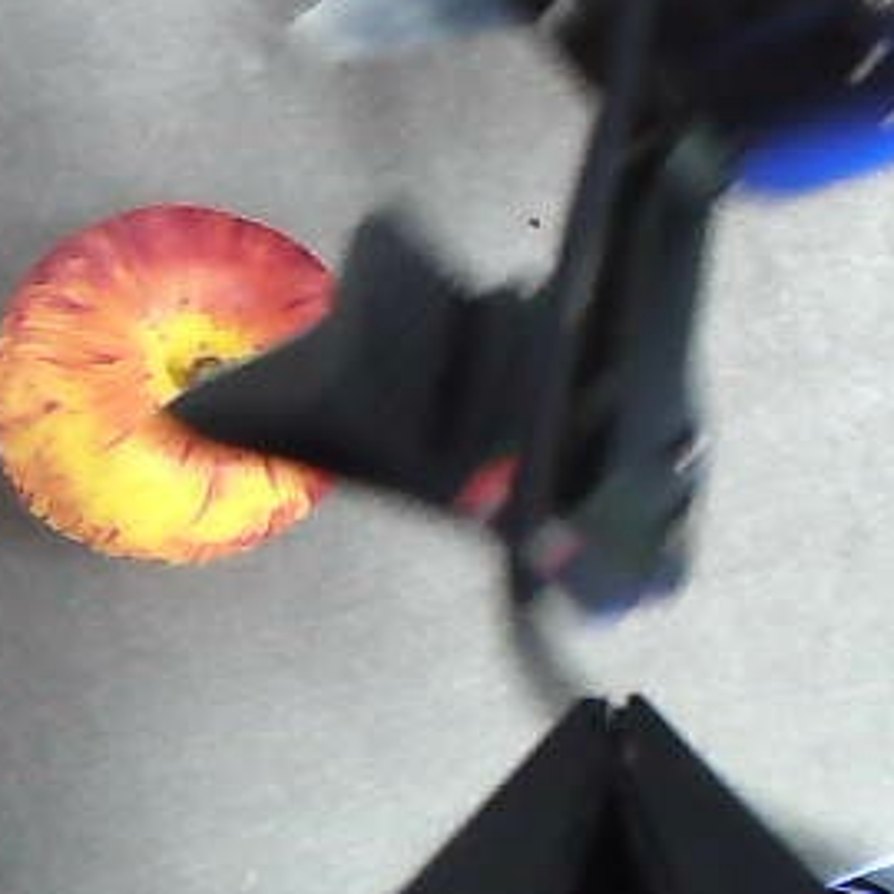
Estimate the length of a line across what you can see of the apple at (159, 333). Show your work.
Actual span ≈ 7.1 cm
Edges: (156, 561), (162, 206)
Span in pixels = √((162 − 156)² + (561 − 206)²) = 355 px
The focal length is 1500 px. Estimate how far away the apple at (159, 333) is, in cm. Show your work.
Depth = focal length × actual span ÷ span in pixels = 1500 × 7.1 ÷ 355 = 30.0 cm
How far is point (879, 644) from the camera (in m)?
0.396
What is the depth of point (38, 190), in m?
0.359
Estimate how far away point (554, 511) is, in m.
0.225
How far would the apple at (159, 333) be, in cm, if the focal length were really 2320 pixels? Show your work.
Depth = focal length × actual span ÷ span in pixels = 2320 × 7.1 ÷ 355 = 46.4 cm
